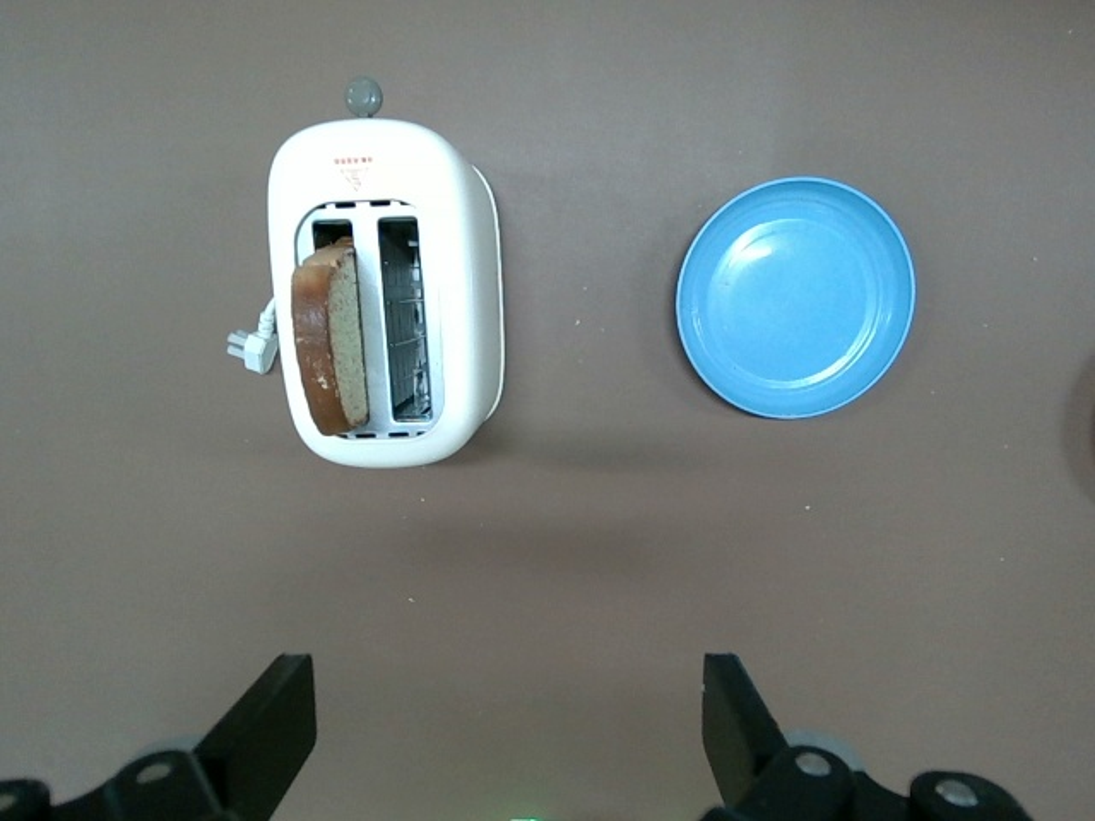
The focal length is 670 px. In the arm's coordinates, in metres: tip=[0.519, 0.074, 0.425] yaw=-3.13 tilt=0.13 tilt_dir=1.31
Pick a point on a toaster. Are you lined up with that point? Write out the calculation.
Toaster: at (457, 301)
Going straight down, the gripper lands at: (558, 383)
Error right in the image ≈ -0.058 m
Error up in the image ≈ 0.079 m
Image right, in the arm's axes = (cos(yaw), sin(yaw)) = (cos(-3.13), sin(-3.13)) = (-1.000, -0.012)
Image up, in the arm's axes = (-sin(yaw), cos(yaw)) = (0.012, -1.000)
Move = error right × image right + error up × image up = -0.058 × (-1.000, -0.012) + 0.079 × (0.012, -1.000) = (0.059, -0.078) m
Goal = tip + move = (0.519, 0.074) + (0.059, -0.078) = (0.578, -0.004) m
Length of the move = √(0.059² + (-0.078)²) = 0.098 m
Lined up (within 0.02 m)? 0.098 ≥ 0.02, so no
